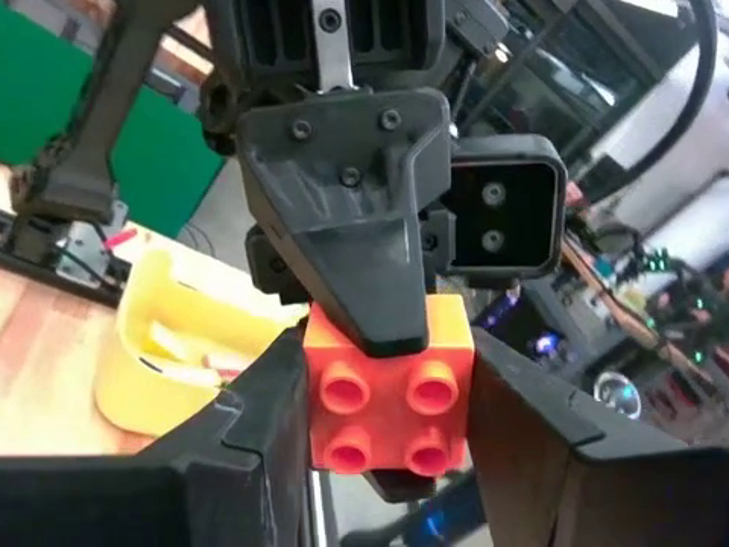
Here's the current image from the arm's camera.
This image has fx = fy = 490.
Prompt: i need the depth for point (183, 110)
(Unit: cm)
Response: 142.5

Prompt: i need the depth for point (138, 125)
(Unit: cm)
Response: 141.1

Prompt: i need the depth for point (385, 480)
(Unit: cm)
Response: 10.0

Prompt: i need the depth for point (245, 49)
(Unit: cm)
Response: 14.0

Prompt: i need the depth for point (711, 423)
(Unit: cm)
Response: 457.2

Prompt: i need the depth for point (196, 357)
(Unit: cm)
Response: 62.6

